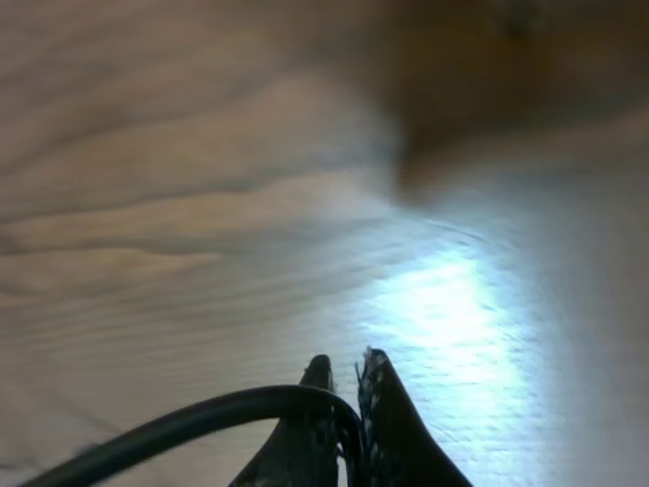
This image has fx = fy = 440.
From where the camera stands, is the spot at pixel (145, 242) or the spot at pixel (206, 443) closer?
the spot at pixel (145, 242)
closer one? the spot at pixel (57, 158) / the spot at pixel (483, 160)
the spot at pixel (483, 160)
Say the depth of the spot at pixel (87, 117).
14.6 centimetres
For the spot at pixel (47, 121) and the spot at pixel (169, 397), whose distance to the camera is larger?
the spot at pixel (169, 397)
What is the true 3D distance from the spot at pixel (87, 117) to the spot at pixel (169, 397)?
12.0 centimetres
